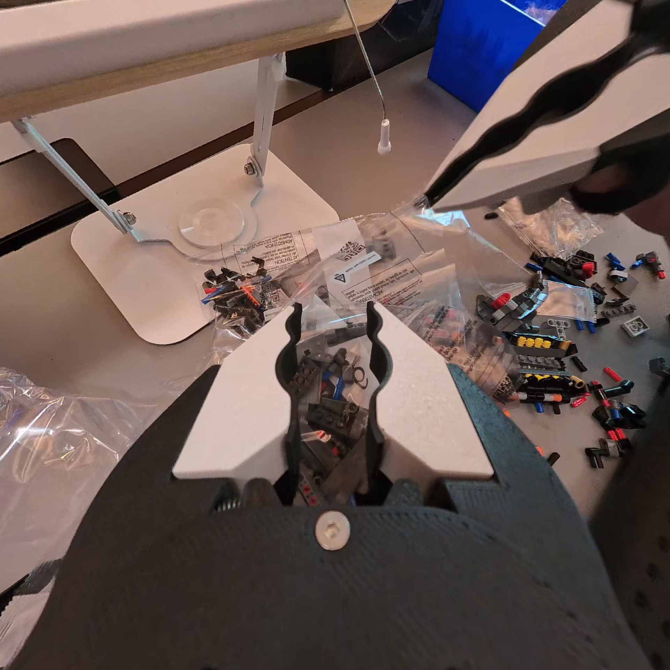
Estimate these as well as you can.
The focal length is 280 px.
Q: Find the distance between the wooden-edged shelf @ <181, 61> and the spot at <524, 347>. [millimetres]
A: 296 millimeters
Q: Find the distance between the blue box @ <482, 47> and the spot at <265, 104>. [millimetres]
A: 321 millimeters
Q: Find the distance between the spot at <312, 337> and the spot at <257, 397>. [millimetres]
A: 140 millimeters
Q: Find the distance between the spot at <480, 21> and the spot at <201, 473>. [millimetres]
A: 525 millimeters
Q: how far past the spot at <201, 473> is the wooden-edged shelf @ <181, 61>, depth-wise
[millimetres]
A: 74 millimeters
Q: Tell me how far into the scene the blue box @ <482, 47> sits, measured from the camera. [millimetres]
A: 347 millimeters
